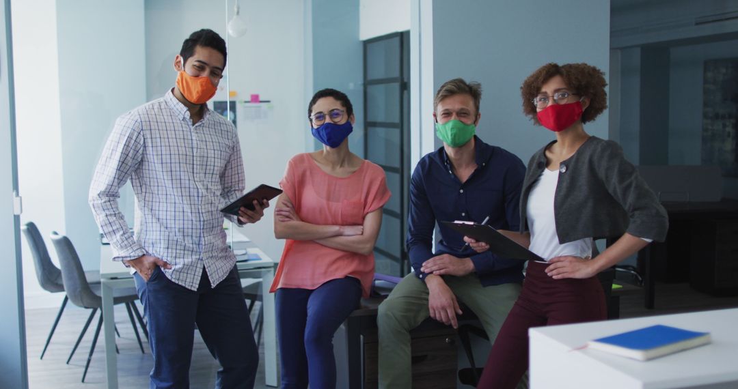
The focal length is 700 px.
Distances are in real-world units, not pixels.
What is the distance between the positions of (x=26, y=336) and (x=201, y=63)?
188cm

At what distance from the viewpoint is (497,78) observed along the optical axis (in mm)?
3477

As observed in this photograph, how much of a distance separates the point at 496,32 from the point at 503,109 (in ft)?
1.26

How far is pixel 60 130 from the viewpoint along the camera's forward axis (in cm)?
342

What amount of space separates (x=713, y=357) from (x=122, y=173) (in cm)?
188

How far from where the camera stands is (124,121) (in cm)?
243

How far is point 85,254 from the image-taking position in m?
3.54

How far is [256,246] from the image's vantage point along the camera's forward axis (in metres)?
3.69

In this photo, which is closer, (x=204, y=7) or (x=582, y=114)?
(x=582, y=114)

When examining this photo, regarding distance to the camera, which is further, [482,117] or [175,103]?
[482,117]

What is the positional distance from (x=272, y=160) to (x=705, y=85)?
5029 millimetres

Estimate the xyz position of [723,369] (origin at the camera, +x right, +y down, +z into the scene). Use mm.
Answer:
(699, 345, 1370)

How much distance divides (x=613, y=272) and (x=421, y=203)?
880 mm

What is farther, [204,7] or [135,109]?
[204,7]

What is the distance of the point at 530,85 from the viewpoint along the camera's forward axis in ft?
8.10

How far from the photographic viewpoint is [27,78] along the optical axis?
3.33 metres

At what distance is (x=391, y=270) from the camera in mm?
3832

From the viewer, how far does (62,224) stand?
3469mm

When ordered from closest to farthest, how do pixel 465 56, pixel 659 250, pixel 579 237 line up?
pixel 579 237, pixel 465 56, pixel 659 250

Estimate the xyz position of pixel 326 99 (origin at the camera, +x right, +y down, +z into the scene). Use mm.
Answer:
(-180, -405, 2975)

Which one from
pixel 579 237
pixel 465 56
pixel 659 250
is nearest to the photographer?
pixel 579 237

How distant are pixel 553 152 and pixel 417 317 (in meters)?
0.88

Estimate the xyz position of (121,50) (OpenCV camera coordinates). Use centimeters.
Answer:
(-123, -72, 347)
